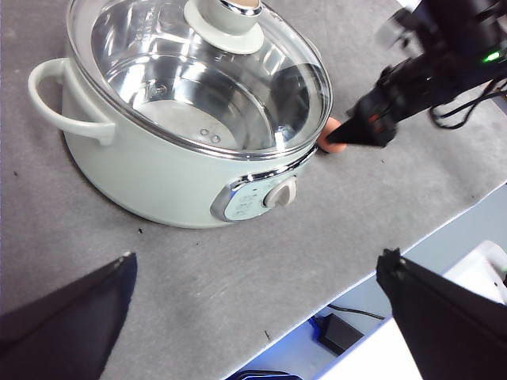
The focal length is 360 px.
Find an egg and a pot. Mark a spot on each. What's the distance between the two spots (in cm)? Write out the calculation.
Egg: pixel (333, 147), depth ≈ 51.5 cm
Pot: pixel (159, 166), depth ≈ 27.5 cm
Gap in the image plane ≈ 18.8 cm
Depth gap = 51.5 − 27.5 = 24.0 cm
Total distance = √(gap in the image plane² + depth gap²) = √(18.8² + 24.0²) = 30.5 cm
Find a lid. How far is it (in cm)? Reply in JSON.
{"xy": [199, 75], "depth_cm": 43.0}
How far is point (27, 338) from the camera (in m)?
0.08
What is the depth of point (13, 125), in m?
0.36
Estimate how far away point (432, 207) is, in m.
0.56
